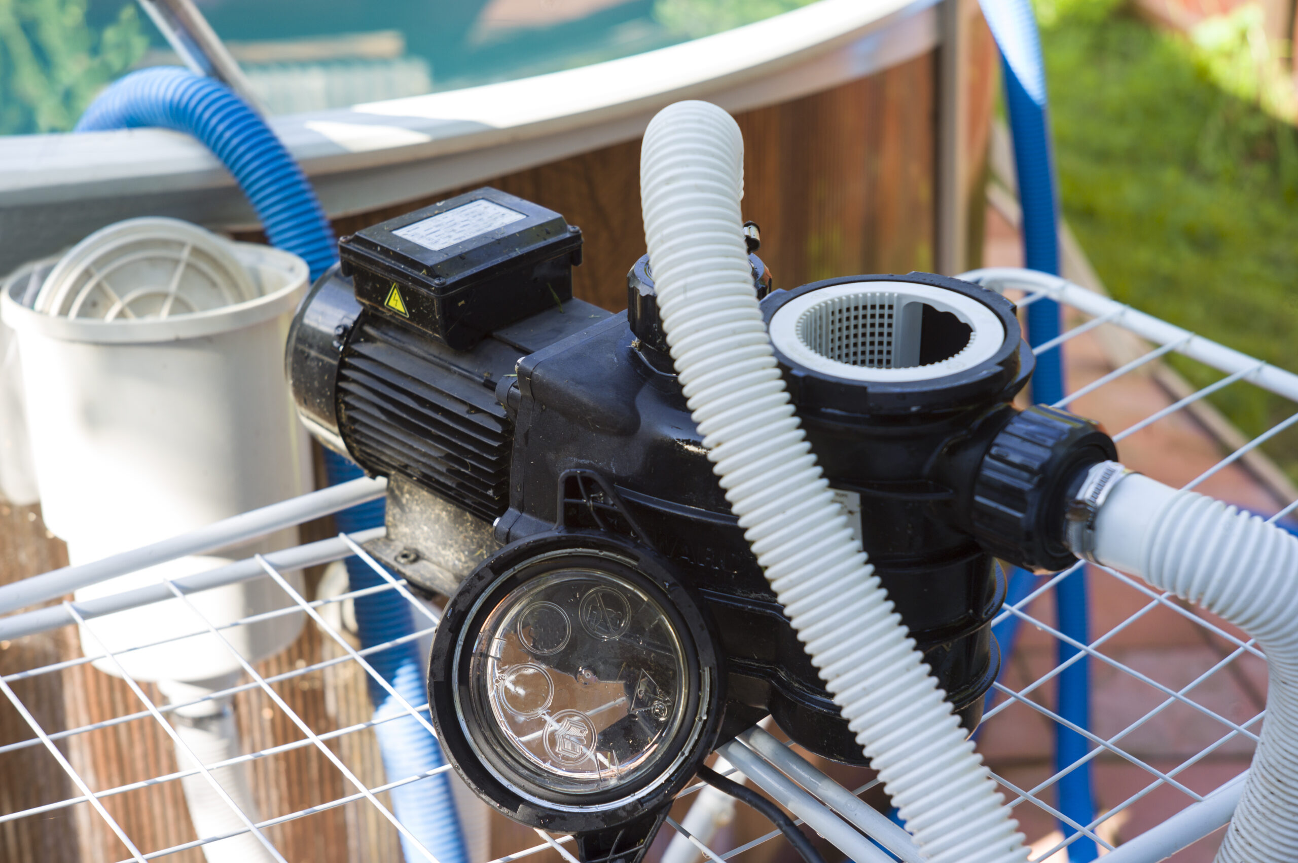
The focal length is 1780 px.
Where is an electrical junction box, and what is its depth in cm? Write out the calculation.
Pixel: (464, 264)
Edges: (344, 274), (580, 253)
Size in pixels = sqrt((580 - 344)**2 + (274 - 253)**2) = 237 px
Real size ~ 13.5 cm
Depth = focal length * real size / size in pixels = 1780 * 13.5 / 237 = 101.4 cm
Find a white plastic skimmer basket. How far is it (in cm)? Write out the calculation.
Pixel: (884, 331)
Edges: (770, 329), (1004, 334)
Size in pixels = sqrt((1004 - 770)**2 + (334 - 329)**2) = 234 px
Real size ~ 11.6 cm
Depth = focal length * real size / size in pixels = 1780 * 11.6 / 234 = 88.2 cm
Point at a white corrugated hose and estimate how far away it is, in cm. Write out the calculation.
Pixel: (801, 496)
Edges: (645, 133), (957, 859)
Size in pixels = sqrt((957 - 645)**2 + (859 - 133)**2) = 790 px
Real size ~ 35.4 cm
Depth = focal length * real size / size in pixels = 1780 * 35.4 / 790 = 79.8 cm
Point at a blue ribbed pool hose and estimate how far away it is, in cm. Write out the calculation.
Pixel: (230, 147)
Edges: (123, 77), (336, 246)
Size in pixels = sqrt((336 - 123)**2 + (246 - 77)**2) = 272 px
Real size ~ 20.1 cm
Depth = focal length * real size / size in pixels = 1780 * 20.1 / 272 = 131.5 cm
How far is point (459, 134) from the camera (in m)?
1.41
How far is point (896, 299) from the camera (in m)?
0.89
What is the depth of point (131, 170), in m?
1.32
